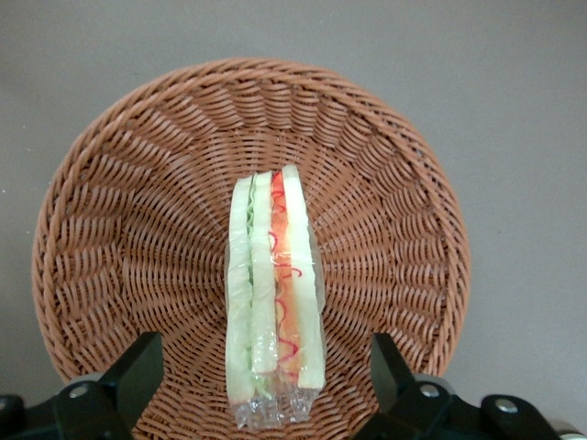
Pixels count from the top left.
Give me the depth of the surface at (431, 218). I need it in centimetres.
24.2
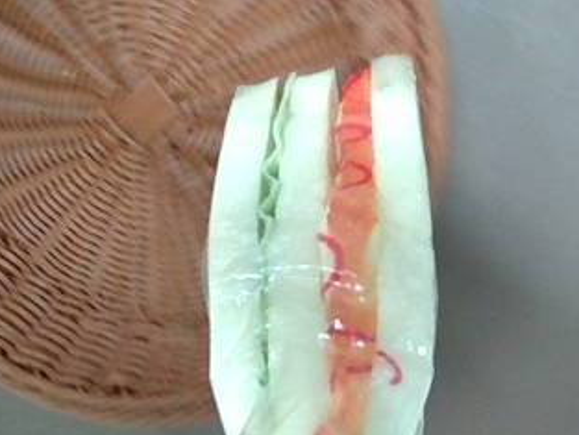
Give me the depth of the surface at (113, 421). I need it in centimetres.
35.4
